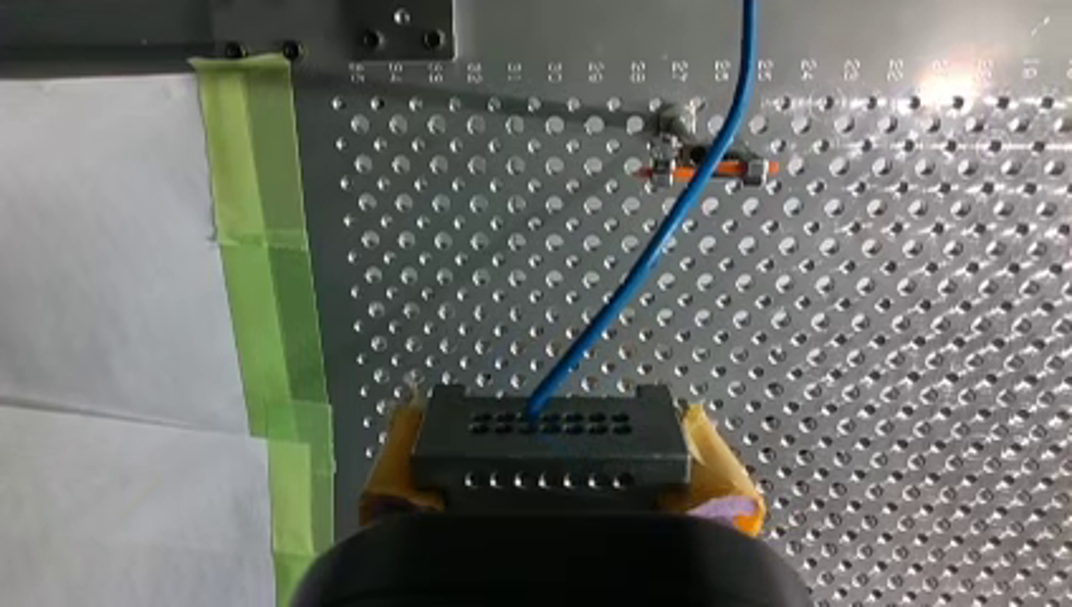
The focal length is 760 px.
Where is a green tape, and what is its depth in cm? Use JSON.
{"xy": [246, 94], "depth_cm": 39.1}
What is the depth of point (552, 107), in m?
0.38
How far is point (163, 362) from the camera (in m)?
0.45
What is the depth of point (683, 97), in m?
0.37
